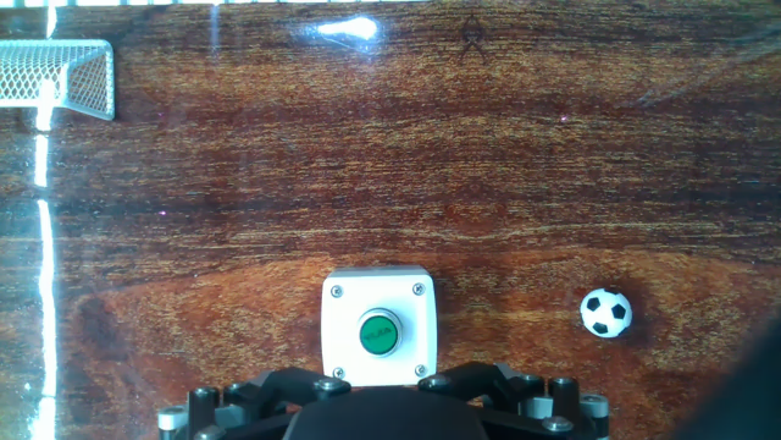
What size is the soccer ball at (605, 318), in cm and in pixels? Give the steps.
Physical span ≈ 3.3 cm
Opposite edges: (605, 290), (605, 336)
Span in the image = 336 - 290 = 46 px
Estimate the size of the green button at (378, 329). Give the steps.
Physical span ≈ 2.4 cm
Opposite edges: (378, 315), (378, 355)
Span in the image = 355 - 315 = 40 px
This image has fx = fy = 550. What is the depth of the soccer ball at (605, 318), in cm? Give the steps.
Depth = focal length * physical span / span in the image = 550 * 3.3 / 46 = 39.5 cm
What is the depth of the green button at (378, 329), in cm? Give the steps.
Depth = focal length * physical span / span in the image = 550 * 2.4 / 40 = 33.0 cm
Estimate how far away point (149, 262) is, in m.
0.42
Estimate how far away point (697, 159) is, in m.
0.42
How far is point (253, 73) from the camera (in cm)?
41.9
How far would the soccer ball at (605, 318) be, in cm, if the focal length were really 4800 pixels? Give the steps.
Depth = focal length * physical span / span in the image = 4800 * 3.3 / 46 = 344.3 cm
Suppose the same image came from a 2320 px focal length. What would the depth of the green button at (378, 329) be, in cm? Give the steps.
Depth = focal length * physical span / span in the image = 2320 * 2.4 / 40 = 139.2 cm
